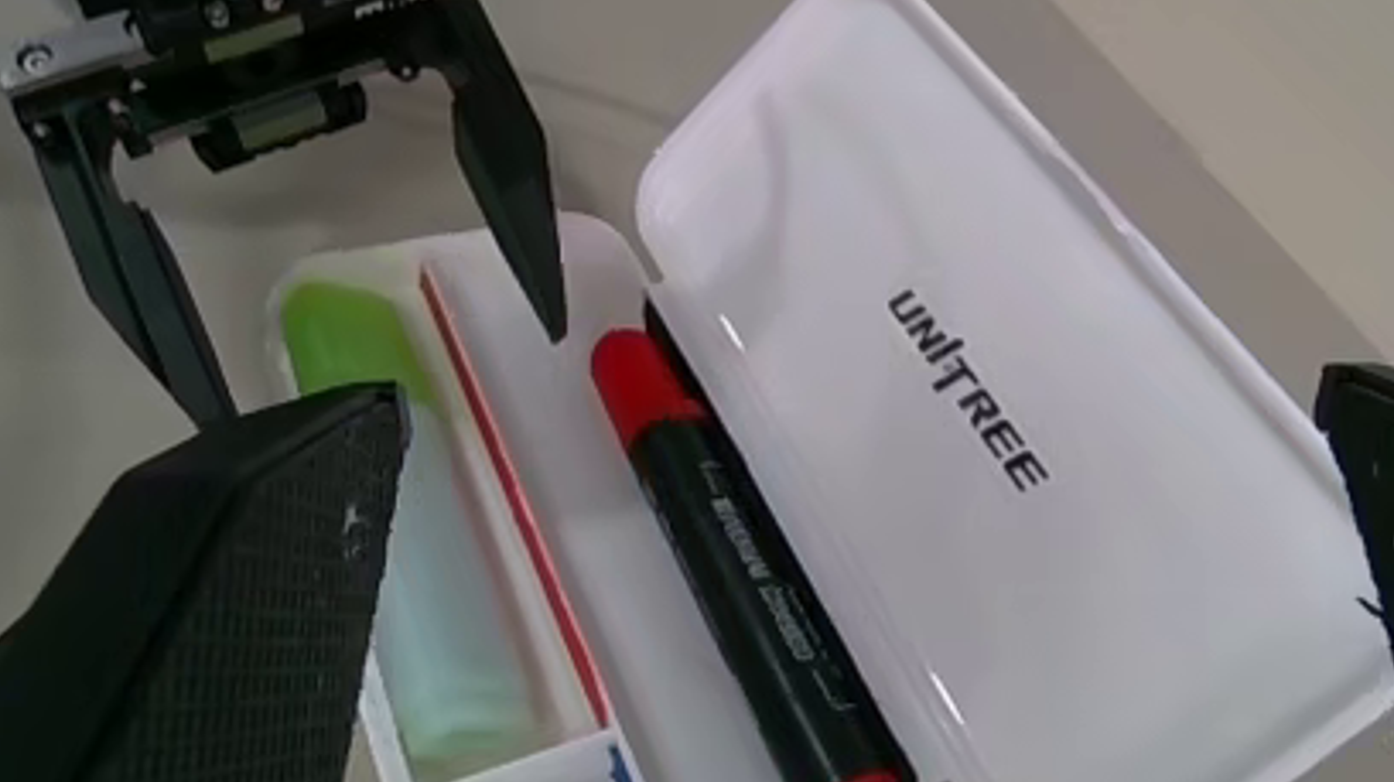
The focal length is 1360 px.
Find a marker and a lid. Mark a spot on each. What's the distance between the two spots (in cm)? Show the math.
Marker: at (835, 752), depth ≈ 24.0 cm
Lid: at (1071, 531), depth ≈ 24.5 cm
Difference across the image ≈ 5.8 cm
Depth difference = 24.5 − 24.0 = 0.5 cm
Straight-line distance = √(difference across the image² + depth difference²) = √(5.8² + 0.5²) = 5.8 cm
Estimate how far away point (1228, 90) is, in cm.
43.5
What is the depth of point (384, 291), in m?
0.313
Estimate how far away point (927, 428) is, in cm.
27.1
